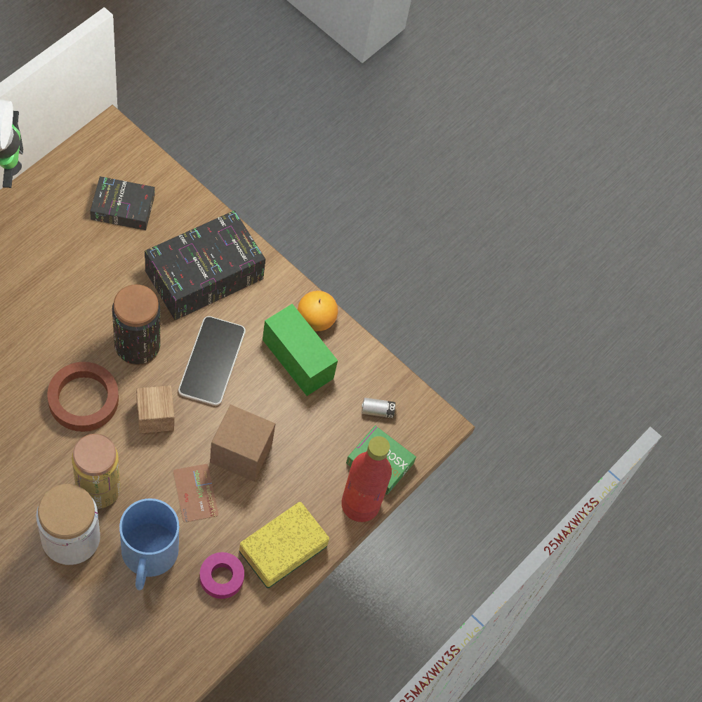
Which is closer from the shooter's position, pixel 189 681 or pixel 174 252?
pixel 189 681

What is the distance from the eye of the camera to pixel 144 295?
234.2 cm

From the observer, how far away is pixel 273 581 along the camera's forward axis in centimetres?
229.5

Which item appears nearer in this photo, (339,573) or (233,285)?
(233,285)

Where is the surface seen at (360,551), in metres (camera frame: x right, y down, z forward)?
(0.019, 0.411, 3.198)

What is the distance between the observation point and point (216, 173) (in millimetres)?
3559

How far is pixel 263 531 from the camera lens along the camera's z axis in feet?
7.583

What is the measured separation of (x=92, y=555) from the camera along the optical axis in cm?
230.5

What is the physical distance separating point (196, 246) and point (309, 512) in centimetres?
46.9

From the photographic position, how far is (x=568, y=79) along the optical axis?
3.780 meters

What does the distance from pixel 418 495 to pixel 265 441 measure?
99.2 centimetres

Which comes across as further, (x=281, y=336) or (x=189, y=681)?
(x=281, y=336)

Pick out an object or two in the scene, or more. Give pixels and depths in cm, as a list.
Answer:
- jar [68,524]: 219.4 cm

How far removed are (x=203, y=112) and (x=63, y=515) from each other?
64.23 inches

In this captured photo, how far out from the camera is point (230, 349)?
8.097 feet

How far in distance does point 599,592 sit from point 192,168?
1.309m

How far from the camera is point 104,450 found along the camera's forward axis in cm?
222.4

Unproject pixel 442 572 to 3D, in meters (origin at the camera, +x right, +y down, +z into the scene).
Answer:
(0.188, 0.454, 3.197)
